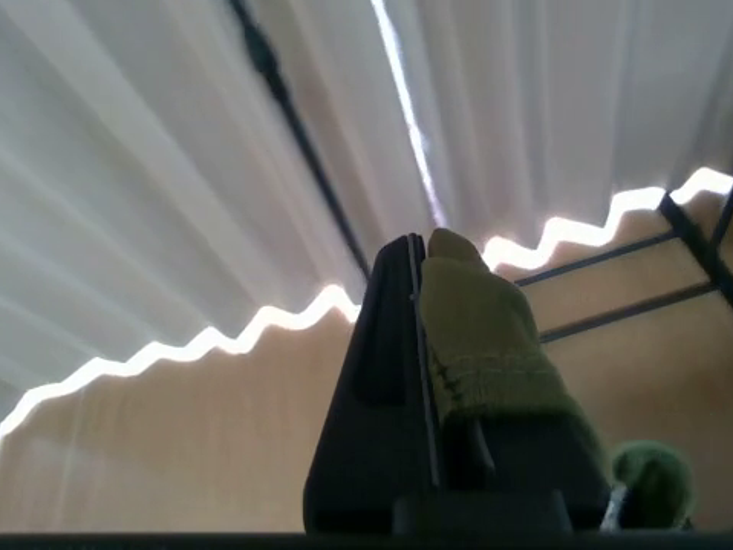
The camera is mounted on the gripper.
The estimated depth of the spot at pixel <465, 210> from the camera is 116.1 cm.
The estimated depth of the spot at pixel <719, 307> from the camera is 109.4 cm.
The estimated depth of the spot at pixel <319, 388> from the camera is 129.4 cm.
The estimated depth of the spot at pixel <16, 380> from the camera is 146.6 cm.
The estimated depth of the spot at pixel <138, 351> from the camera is 144.8 cm.
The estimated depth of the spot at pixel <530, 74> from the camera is 89.8 cm.
